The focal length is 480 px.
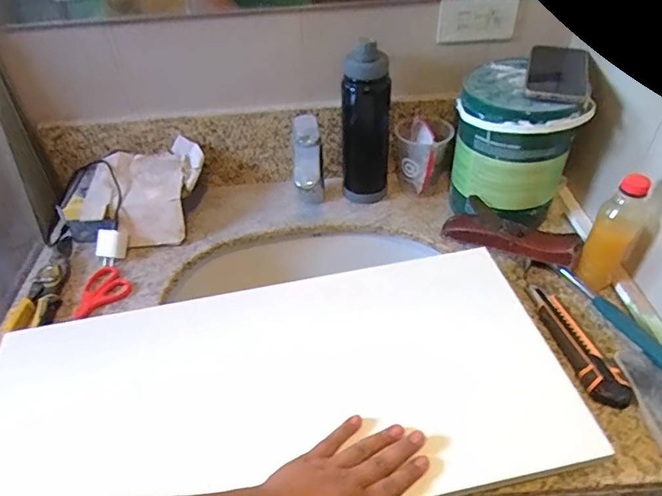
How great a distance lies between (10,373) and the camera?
0.60 metres

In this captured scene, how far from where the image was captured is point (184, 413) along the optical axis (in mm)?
649

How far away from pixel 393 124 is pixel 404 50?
122mm

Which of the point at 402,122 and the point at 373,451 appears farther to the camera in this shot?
the point at 402,122

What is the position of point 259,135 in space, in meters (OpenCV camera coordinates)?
(-0.127, -0.201, 0.854)

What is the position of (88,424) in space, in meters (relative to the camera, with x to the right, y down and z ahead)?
(-0.313, 0.228, 0.616)

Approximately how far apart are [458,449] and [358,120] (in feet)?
1.66

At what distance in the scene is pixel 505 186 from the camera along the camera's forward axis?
0.74 m

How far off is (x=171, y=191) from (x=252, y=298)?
0.25 m

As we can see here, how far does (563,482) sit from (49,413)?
1.995ft

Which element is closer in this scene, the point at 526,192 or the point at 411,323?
the point at 411,323

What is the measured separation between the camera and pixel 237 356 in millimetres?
667

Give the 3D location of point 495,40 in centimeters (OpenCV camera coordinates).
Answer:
(26.6, -33.7, 78.8)

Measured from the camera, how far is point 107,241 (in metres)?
0.77

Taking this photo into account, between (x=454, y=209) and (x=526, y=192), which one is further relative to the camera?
(x=454, y=209)

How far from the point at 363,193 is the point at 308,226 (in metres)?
0.12

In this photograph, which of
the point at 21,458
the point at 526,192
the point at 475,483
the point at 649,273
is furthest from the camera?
the point at 526,192

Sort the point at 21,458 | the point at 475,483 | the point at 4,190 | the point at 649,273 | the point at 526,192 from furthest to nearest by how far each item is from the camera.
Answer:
the point at 4,190, the point at 526,192, the point at 649,273, the point at 21,458, the point at 475,483

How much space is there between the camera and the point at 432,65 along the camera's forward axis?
818 mm

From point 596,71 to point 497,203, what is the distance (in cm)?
23.9

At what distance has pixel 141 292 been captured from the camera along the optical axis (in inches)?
28.70

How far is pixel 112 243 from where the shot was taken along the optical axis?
772 mm

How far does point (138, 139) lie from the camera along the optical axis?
2.749 feet
